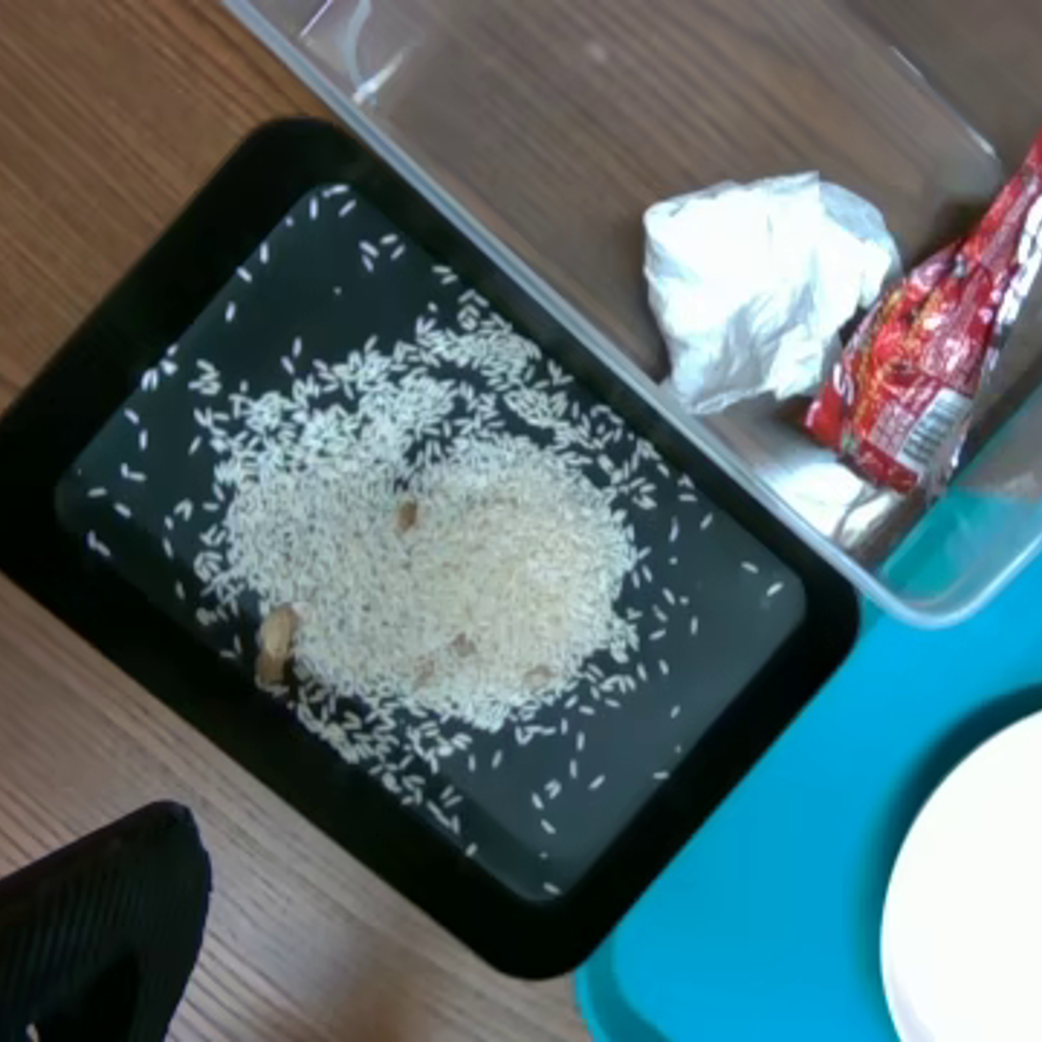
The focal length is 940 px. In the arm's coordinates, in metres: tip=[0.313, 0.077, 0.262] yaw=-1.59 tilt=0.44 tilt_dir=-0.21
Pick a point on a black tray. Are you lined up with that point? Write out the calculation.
Black tray: pixel (531, 898)
Spot straight below the gripper: (595, 595)
Error right in the picture: about -0.024 m
Error up in the picture: about -0.118 m
Picture right, in the arm's axes = (cos(yaw), sin(yaw)) = (cos(-1.59), sin(-1.59)) = (-0.019, -1.000)
Picture up, in the arm's axes = (-sin(yaw), cos(yaw)) = (1.000, -0.019)
Move = error right * picture right + error up * picture up = -0.024 * (-0.019, -1.000) + (-0.118) * (1.000, -0.019) = (-0.118, 0.026) m
New position = tip + move = (0.313, 0.077) + (-0.118, 0.026) = (0.195, 0.103) m
Distance to move = sqrt((-0.118)^2 + 0.026^2) = 0.121 m
Lined up (within 0.02 m)? 0.121 >= 0.02, so no
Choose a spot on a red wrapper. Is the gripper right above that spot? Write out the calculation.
Red wrapper: pixel (892, 406)
Spot straight below the gripper: (595, 595)
Error right in the picture: about 0.106 m
Error up in the picture: about 0.072 m
Picture right, in the arm's axes = (cos(yaw), sin(yaw)) = (cos(-1.59), sin(-1.59)) = (-0.019, -1.000)
Picture up, in the arm's axes = (-sin(yaw), cos(yaw)) = (1.000, -0.019)
Move = error right * picture right + error up * picture up = 0.106 * (-0.019, -1.000) + 0.072 * (1.000, -0.019) = (0.070, -0.107) m
New position = tip + move = (0.313, 0.077) + (0.070, -0.107) = (0.383, -0.030) m
Distance to move = sqrt(0.070^2 + (-0.107)^2) = 0.128 m
Lined up (within 0.02 m)? 0.128 >= 0.02, so no
